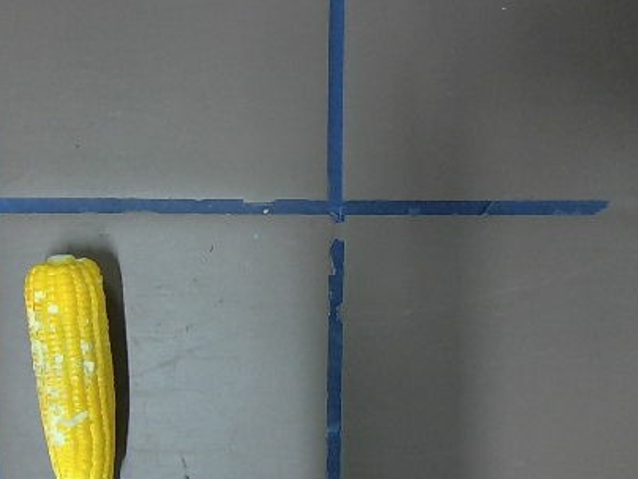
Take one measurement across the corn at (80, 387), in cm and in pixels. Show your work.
True span ≈ 4.6 cm
Opposite edges: (39, 392), (113, 384)
Span in pixels = sqrt((113 - 39)^2 + (392 - 384)^2) = 74 px
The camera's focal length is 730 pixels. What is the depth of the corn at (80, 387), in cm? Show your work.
Depth = focal length * true span / span in pixels = 730 * 4.6 / 74 = 45.4 cm
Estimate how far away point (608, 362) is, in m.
0.51
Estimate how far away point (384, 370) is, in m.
0.51
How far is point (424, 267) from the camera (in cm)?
50.0
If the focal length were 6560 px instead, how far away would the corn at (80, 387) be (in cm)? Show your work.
Depth = focal length * true span / span in pixels = 6560 * 4.6 / 74 = 407.8 cm
